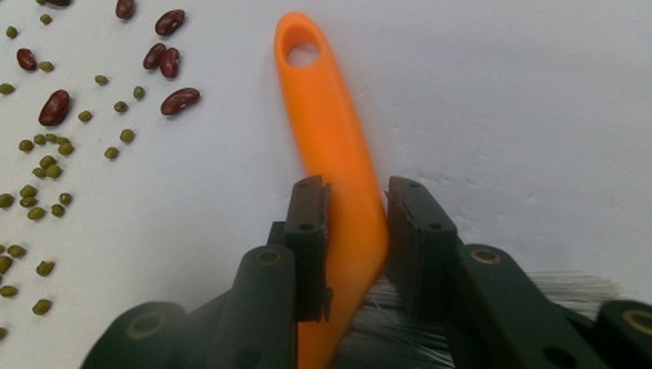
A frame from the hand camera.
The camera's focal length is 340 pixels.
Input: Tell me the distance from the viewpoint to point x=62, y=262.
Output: 12cm
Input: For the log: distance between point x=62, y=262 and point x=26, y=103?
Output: 8cm
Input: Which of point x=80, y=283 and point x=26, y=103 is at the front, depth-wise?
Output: point x=80, y=283
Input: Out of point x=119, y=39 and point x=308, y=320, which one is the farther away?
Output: point x=119, y=39
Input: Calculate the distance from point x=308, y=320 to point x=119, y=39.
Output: 16cm
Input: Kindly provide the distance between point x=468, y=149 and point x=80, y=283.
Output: 15cm
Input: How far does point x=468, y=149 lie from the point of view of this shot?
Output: 12cm
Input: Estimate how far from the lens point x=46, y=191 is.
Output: 13cm
